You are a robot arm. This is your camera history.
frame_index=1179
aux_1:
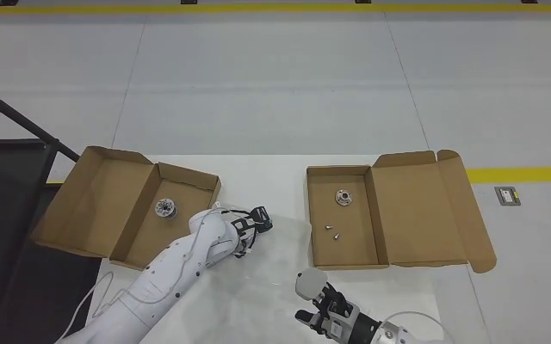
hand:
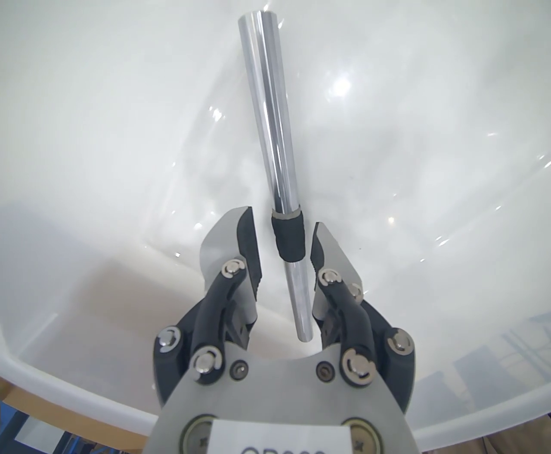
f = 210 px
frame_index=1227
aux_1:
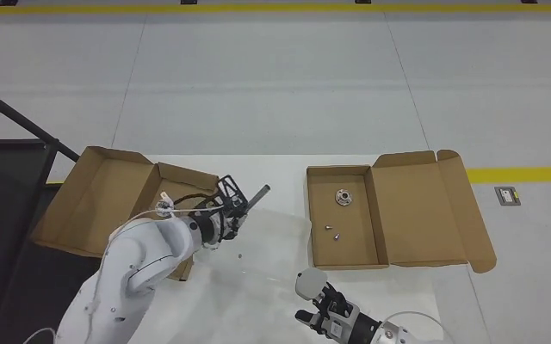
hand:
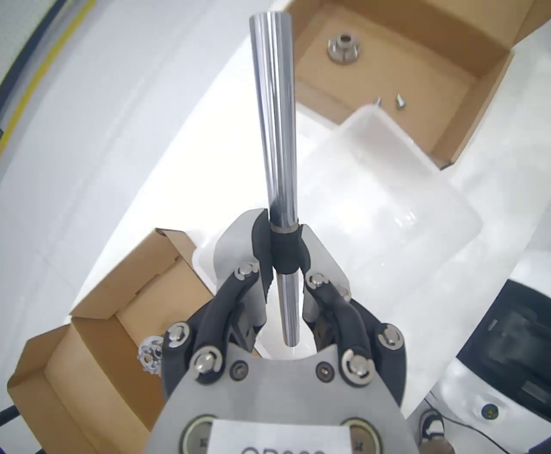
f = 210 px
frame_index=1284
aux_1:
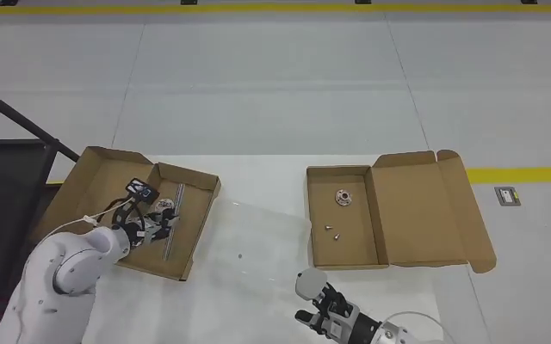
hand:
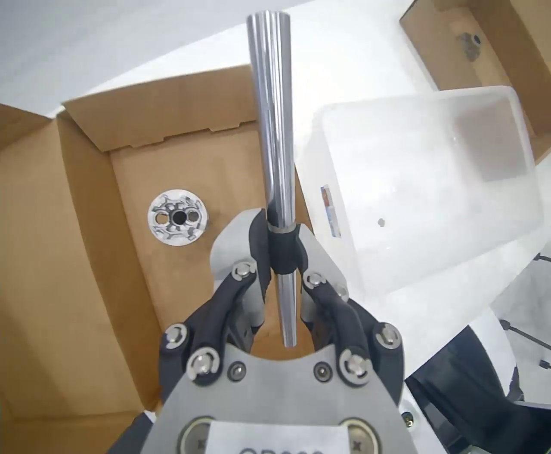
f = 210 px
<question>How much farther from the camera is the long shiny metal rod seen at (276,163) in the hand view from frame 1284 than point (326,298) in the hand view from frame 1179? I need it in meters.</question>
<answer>0.026 m.</answer>
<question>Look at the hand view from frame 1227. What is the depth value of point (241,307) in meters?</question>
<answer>0.087 m.</answer>
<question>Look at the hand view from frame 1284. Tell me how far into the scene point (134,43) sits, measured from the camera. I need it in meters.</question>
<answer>0.311 m.</answer>
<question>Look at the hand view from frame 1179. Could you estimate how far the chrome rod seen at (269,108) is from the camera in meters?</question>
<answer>0.090 m.</answer>
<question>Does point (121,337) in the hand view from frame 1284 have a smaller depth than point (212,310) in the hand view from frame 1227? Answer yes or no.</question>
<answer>No.</answer>
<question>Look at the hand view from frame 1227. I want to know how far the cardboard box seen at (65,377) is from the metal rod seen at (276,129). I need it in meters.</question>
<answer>0.537 m.</answer>
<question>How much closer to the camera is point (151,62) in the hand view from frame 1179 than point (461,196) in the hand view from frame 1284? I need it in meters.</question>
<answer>0.243 m.</answer>
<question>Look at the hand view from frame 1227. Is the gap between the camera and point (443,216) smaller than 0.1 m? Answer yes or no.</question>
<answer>No.</answer>
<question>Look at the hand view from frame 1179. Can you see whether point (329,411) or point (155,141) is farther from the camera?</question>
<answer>Point (155,141).</answer>
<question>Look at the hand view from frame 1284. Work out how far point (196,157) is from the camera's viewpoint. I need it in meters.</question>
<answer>0.266 m.</answer>
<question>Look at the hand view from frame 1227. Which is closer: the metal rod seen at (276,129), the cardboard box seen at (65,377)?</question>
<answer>The metal rod.</answer>
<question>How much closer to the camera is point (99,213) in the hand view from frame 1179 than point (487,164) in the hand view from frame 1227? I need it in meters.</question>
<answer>0.156 m.</answer>
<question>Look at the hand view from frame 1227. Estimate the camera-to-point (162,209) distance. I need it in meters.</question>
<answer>0.357 m.</answer>
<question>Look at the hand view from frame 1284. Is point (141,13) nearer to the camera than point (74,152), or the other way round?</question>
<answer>Point (74,152).</answer>
